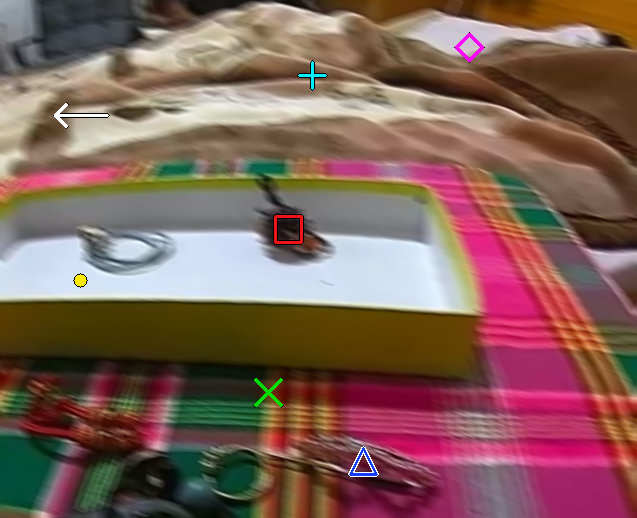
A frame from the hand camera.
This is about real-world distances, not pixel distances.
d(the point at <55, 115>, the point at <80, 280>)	0.706 m
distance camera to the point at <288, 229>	0.329 m
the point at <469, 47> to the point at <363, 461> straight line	1.484 m
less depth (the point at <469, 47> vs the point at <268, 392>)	The point at <268, 392>
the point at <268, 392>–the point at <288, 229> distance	0.121 m
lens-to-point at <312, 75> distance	1.146 m
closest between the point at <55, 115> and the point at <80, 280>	The point at <80, 280>
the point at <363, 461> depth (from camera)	0.192 m
